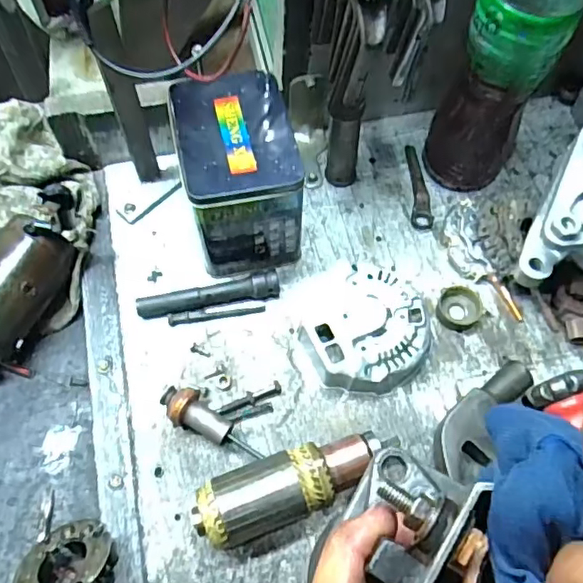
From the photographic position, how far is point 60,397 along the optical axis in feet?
1.697

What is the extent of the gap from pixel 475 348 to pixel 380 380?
0.339 feet

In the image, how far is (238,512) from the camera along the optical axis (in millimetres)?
400

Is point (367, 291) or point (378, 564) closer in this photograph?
point (378, 564)

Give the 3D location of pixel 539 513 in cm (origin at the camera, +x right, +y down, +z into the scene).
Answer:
(7.8, 7.0, 18.1)

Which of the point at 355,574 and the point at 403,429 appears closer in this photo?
the point at 355,574

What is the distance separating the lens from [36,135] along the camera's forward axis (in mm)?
587

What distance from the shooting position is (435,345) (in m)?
0.511

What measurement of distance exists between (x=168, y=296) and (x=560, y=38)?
378 millimetres

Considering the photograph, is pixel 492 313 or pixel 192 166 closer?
pixel 192 166

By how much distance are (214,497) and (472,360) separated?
25.2 centimetres

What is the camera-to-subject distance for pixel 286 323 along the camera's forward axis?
0.516m

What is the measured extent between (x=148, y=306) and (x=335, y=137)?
0.232m

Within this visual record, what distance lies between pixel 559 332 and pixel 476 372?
0.089 metres

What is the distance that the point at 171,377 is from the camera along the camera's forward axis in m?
0.492

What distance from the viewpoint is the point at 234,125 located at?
465 millimetres

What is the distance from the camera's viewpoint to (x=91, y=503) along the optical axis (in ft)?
1.549

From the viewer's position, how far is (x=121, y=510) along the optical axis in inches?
17.68

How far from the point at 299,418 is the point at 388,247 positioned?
19.0 cm

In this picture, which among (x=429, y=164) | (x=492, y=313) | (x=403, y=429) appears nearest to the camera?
(x=403, y=429)

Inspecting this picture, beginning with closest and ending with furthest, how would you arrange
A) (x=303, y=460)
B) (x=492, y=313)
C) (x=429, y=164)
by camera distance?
1. (x=303, y=460)
2. (x=492, y=313)
3. (x=429, y=164)

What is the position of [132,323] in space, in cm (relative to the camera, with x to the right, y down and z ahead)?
(-14.4, 2.9, 51.6)

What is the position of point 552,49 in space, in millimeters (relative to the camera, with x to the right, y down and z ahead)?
(199, -185, 435)
